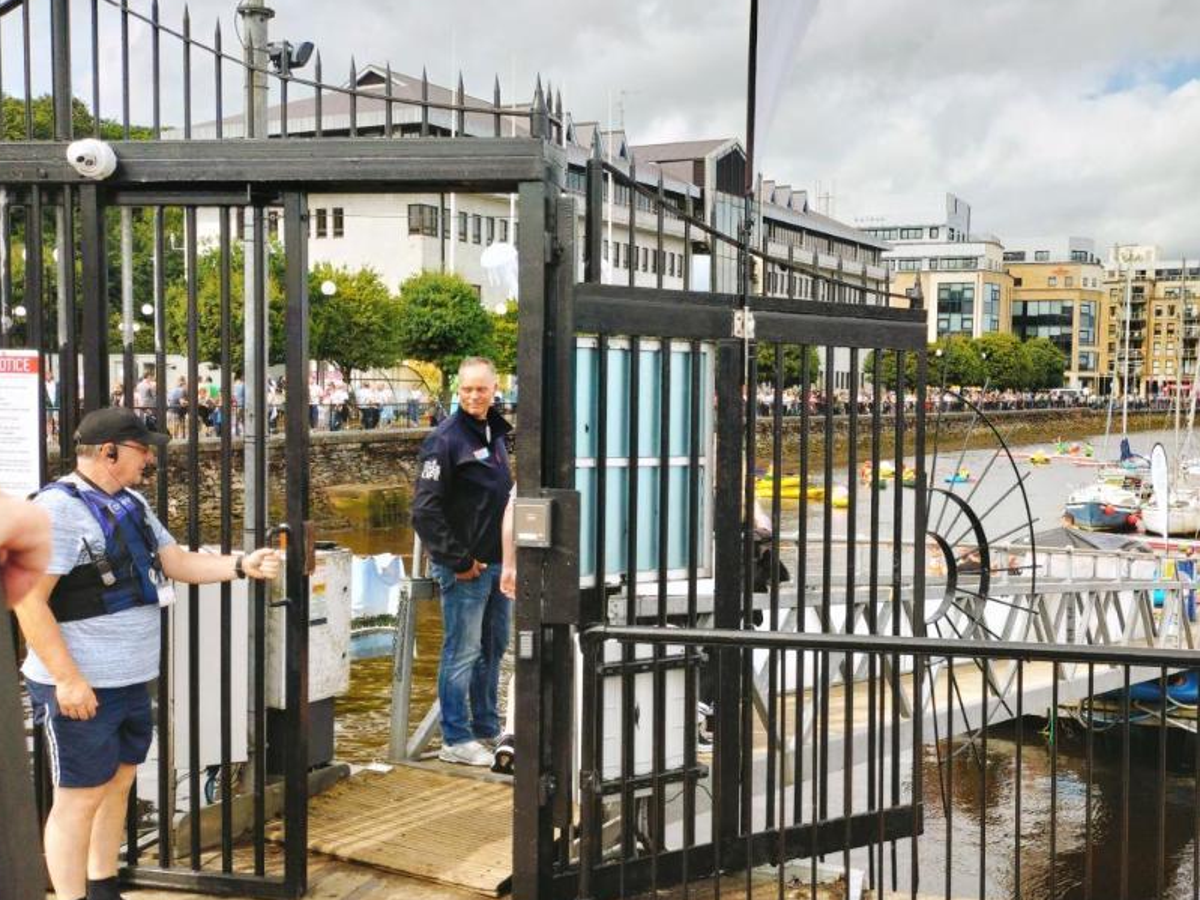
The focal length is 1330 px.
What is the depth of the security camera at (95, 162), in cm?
485.5
